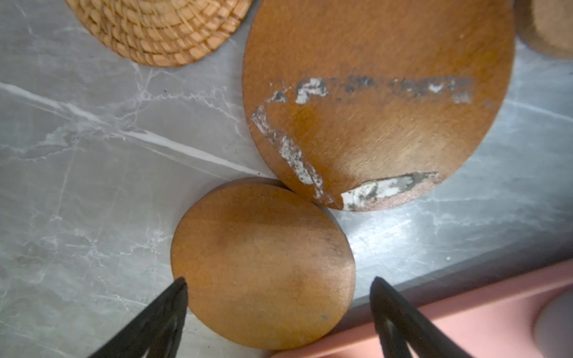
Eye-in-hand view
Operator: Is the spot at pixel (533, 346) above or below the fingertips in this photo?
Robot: Below
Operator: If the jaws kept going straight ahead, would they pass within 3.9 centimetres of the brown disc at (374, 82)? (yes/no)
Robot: No
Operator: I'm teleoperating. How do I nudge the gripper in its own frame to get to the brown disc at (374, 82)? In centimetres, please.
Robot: right by 4.2, up by 8.2 and forward by 3.1
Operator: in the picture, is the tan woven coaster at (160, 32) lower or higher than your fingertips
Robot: Higher
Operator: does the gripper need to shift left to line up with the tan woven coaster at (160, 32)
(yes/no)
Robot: Yes
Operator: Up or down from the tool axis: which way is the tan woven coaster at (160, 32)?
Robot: up
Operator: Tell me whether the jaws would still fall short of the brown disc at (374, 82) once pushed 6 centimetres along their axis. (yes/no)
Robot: No
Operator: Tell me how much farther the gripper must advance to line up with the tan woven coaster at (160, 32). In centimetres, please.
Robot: 5.3
